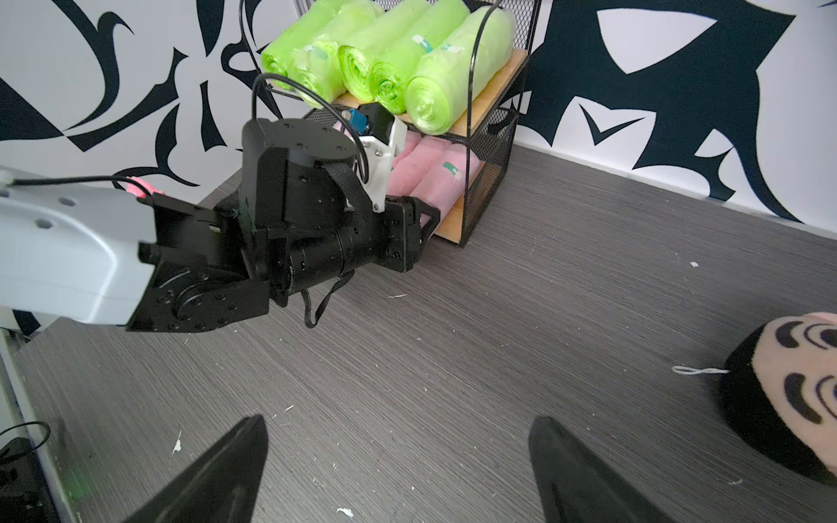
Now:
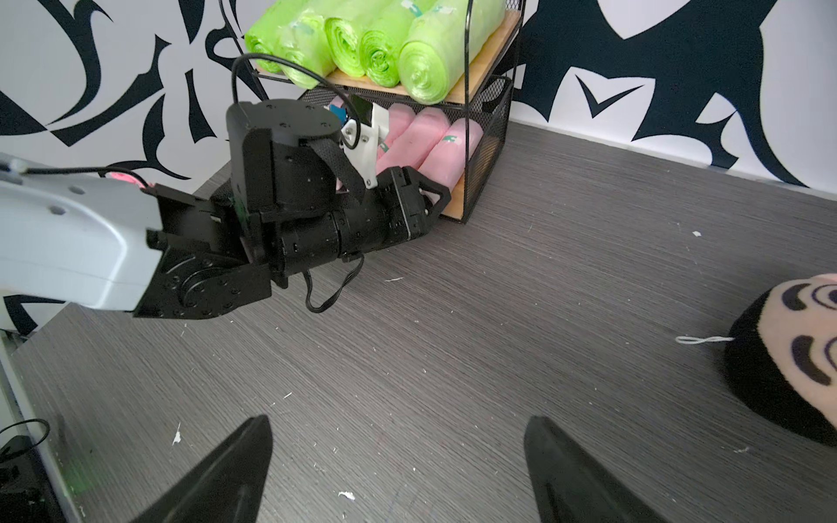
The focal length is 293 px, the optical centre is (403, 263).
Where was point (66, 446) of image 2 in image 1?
[66, 450]
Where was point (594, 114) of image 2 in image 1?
[596, 142]
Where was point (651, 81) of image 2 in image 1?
[652, 114]
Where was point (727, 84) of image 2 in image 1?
[725, 121]
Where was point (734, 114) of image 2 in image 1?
[731, 150]
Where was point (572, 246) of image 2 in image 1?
[572, 271]
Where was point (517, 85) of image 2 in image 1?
[522, 111]
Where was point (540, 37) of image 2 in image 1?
[546, 68]
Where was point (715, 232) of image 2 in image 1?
[712, 264]
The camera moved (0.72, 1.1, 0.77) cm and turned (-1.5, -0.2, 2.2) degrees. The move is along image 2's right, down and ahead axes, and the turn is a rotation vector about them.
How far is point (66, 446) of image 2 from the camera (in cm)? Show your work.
In image 1: (66, 450)
Lens distortion: small, but non-square pixels can throw off triangulation
Estimated depth: about 34.4 cm
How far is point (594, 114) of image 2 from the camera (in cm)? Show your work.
In image 1: (596, 142)
Lens distortion: small, but non-square pixels can throw off triangulation
Estimated depth: about 44.3 cm
